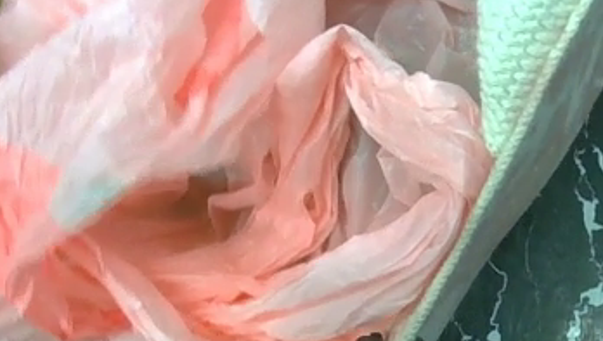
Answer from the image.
[INFO] line length the surface at <111, 90> to the surface at <89, 199>: 2.4 cm
[INFO] nearer of the surface at <89, 199> and the surface at <551, 251>: the surface at <89, 199>
[INFO] straight-line distance the surface at <222, 12> to the surface at <551, 251>: 23.8 cm
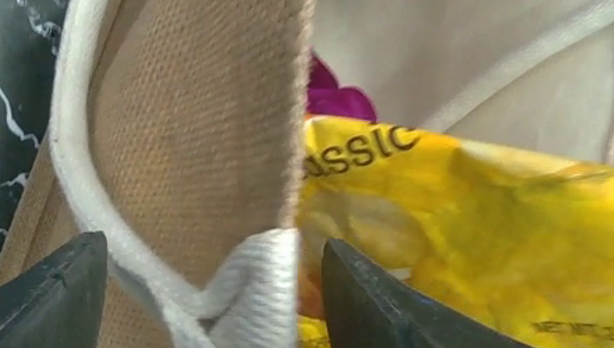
[INFO] line length the surface at <577, 187> to the surface at <521, 199>: 1.4 cm
[INFO] nearer of the surface at <449, 230> and the surface at <436, 330>: the surface at <436, 330>
[INFO] straight-line distance the surface at <36, 288> to the surface at <500, 109>: 23.3 cm
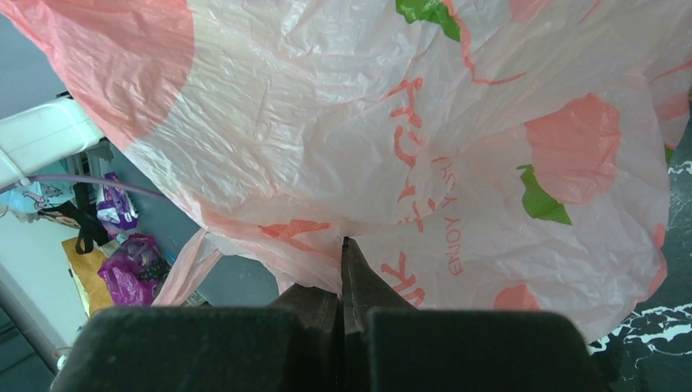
[INFO] line length the surface at <640, 327> to the surface at <374, 280>: 32.8 cm
[INFO] nearer of the surface at <457, 358> and the surface at <640, 327>: the surface at <457, 358>
[INFO] straight-line distance the surface at <77, 158> to the surface at <62, 342>: 142.0 cm
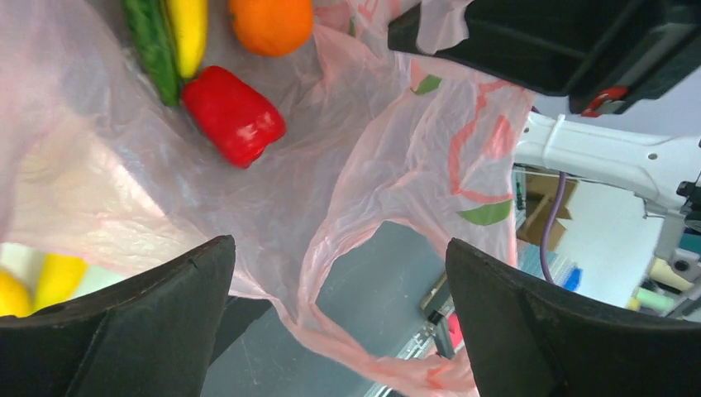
[INFO] line length the surface at <555, 166> to the surface at <278, 376>: 48.0 cm
[INFO] nearer of the surface at <278, 376> and the surface at <555, 166>: the surface at <555, 166>
[INFO] straight-line distance the surface at <510, 122> to the surface at <336, 351>: 17.5 cm
